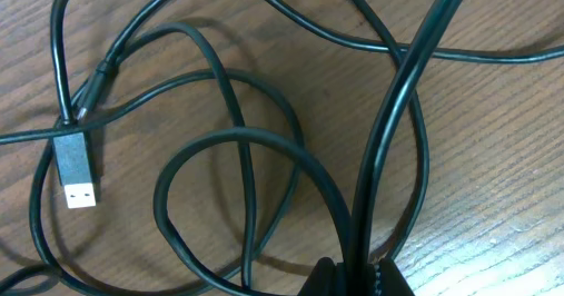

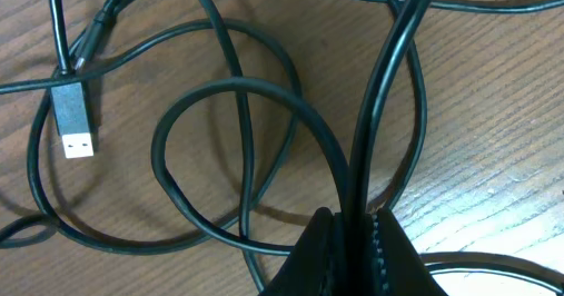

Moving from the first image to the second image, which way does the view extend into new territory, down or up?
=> down
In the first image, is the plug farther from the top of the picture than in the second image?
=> yes
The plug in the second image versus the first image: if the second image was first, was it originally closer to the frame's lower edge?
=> no
